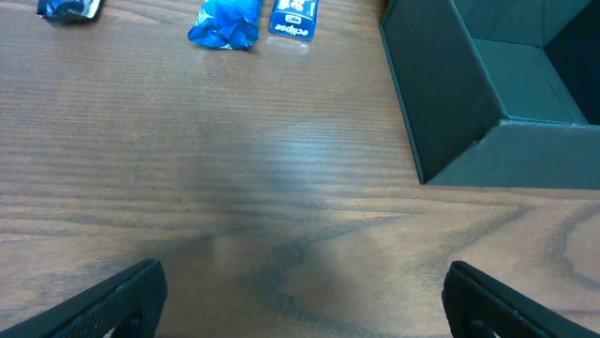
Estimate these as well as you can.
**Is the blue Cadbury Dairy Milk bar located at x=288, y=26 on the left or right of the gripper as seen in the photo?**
Left.

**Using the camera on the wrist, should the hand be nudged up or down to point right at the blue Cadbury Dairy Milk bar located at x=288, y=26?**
Up.

